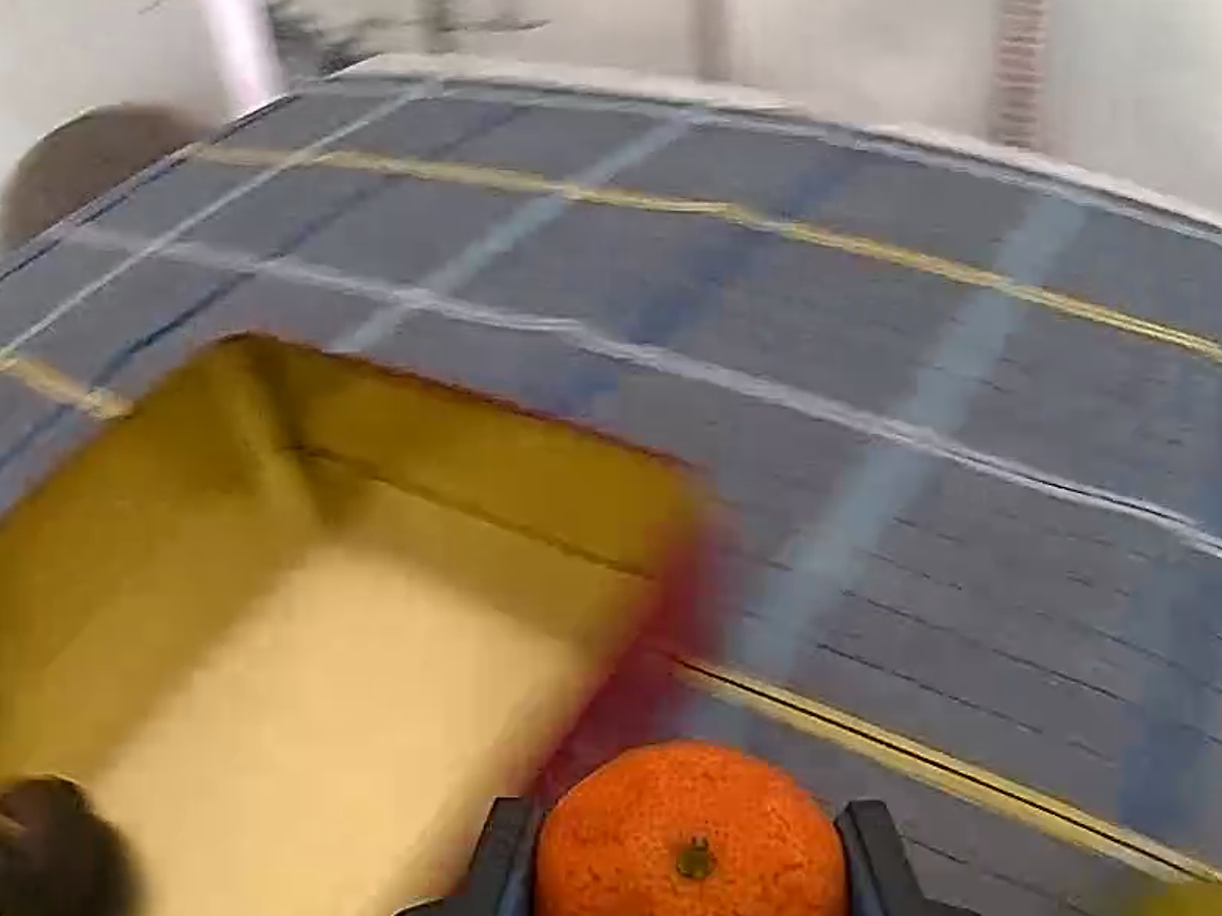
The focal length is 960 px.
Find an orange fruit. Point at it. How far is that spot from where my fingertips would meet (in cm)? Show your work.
Where the fingertips would meet: at (691, 844), depth ≈ 12.9 cm
Orange fruit: at (689, 863), depth ≈ 9.7 cm
Ahead = object depth - fingertip depth = 9.7 - 12.9 = -3.2 cm
Right of the fingertips ≈ -0.1 cm
Down from the fingertips ≈ -0.7 cm
Total distance = √(ahead² + right² + down²) = √((-3.2)² + (-0.1)² + (-0.7)²) = 3.3 cm
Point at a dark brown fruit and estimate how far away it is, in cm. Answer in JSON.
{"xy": [47, 863], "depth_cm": 18.4}
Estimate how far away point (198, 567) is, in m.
0.268
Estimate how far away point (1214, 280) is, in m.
0.357
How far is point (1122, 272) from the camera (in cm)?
35.9
